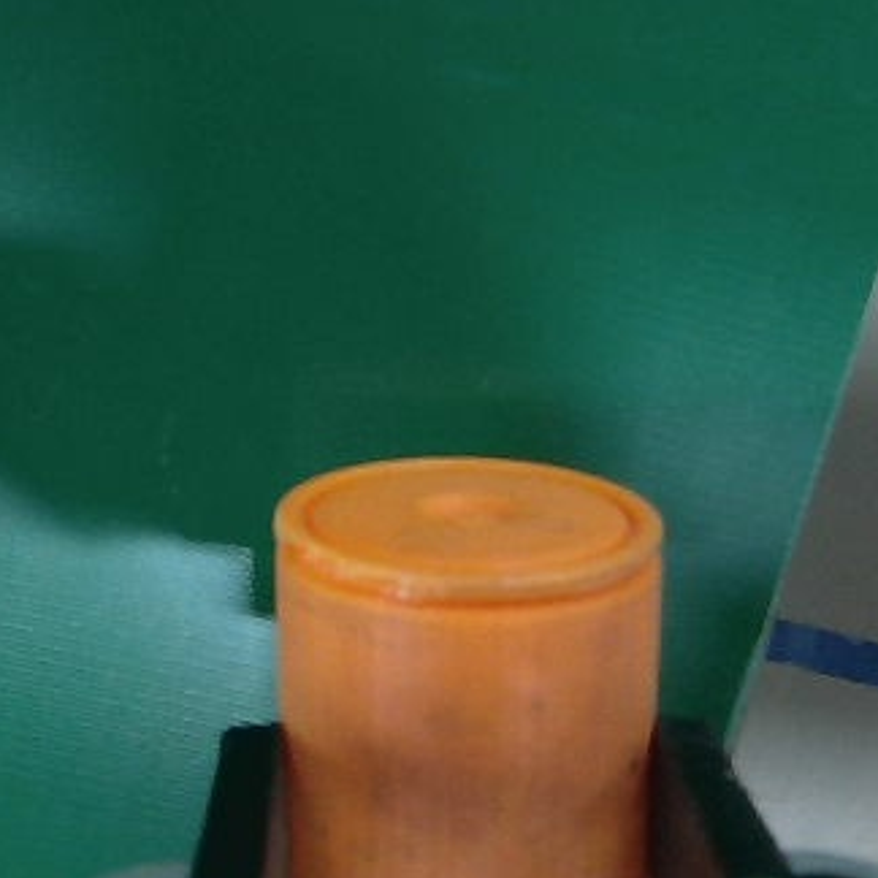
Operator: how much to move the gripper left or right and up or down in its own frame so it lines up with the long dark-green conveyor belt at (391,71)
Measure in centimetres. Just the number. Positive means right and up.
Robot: -0.9, 9.4
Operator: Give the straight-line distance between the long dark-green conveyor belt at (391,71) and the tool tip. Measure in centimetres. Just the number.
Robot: 9.8
